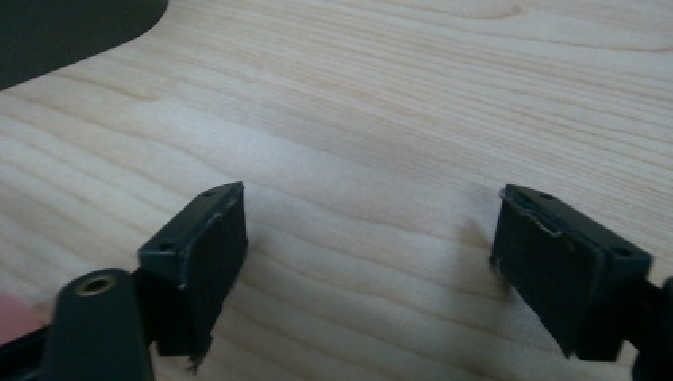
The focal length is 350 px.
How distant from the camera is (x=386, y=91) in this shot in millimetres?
129

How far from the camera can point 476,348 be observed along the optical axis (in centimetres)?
9.3

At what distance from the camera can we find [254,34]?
0.463 feet

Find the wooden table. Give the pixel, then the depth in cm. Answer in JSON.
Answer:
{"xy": [357, 96], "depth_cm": 12.9}

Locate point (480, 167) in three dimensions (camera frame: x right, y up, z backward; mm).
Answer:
(49, 8, -116)

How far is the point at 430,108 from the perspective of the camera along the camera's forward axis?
0.126 metres

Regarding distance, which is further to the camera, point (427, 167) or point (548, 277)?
point (427, 167)

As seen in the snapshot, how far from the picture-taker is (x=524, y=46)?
138mm

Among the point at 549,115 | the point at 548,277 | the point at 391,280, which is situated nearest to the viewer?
the point at 548,277

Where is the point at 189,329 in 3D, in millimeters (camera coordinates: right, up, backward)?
(-27, -26, -64)

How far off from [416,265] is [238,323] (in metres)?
0.053

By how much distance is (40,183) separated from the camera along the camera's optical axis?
113mm

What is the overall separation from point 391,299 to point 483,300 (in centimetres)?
2.6

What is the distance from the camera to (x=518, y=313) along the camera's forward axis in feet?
0.317

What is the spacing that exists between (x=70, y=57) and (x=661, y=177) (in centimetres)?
21.9

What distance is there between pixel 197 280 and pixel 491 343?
0.256 feet

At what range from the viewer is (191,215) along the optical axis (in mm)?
73

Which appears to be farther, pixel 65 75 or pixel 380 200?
pixel 65 75
